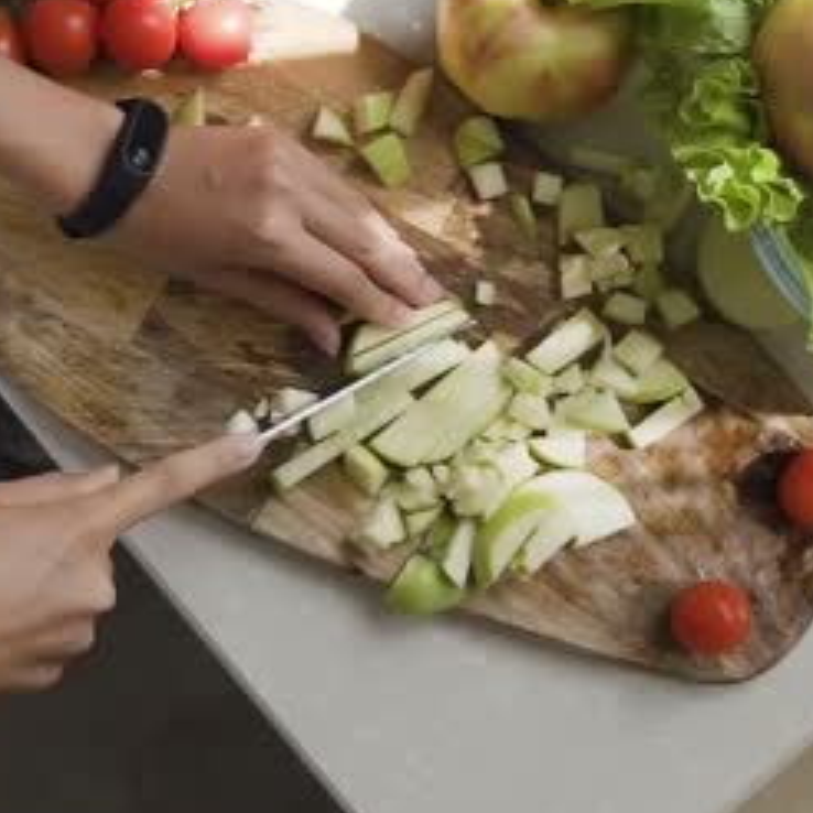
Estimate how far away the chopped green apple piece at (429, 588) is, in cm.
88.1
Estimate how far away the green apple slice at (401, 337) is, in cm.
91.9
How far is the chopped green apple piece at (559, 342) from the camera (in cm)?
92.9
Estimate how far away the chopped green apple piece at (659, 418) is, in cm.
92.0
